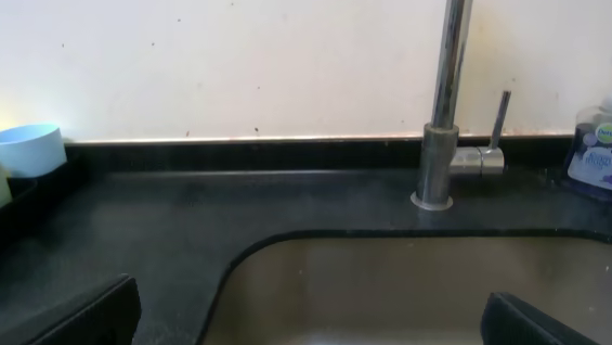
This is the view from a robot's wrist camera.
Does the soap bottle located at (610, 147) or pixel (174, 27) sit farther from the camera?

That's pixel (174, 27).

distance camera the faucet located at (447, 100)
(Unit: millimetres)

352 millimetres, roughly.

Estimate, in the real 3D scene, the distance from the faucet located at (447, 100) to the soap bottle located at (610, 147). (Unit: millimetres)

Approximately 198 millimetres.

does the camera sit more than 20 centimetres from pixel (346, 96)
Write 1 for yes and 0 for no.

1

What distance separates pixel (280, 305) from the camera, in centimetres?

Looks like 35.0 centimetres.

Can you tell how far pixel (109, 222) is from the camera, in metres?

I'd estimate 0.413 metres.

